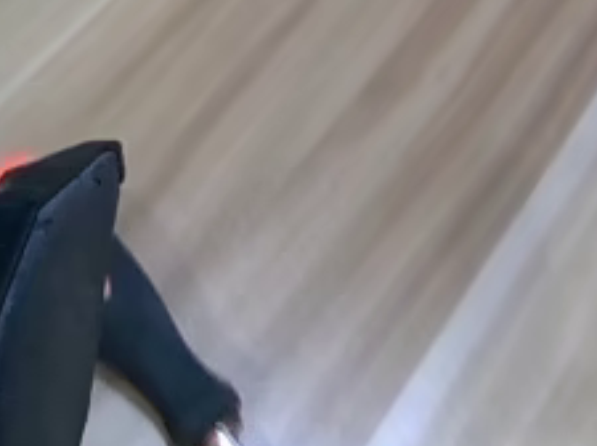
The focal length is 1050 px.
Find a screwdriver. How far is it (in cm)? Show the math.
Pixel: (141, 349)
Endpoints: (158, 415), (213, 374)
Size in pixels = √((213 − 158)² + (415 − 374)²) = 69 px
Actual size ≈ 1.6 cm
Distance from the camera = focal length × actual size ÷ size in pixels = 1050 × 1.6 ÷ 69 = 24.3 cm
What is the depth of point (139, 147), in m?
0.286
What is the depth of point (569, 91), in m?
0.304
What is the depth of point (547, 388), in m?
0.255
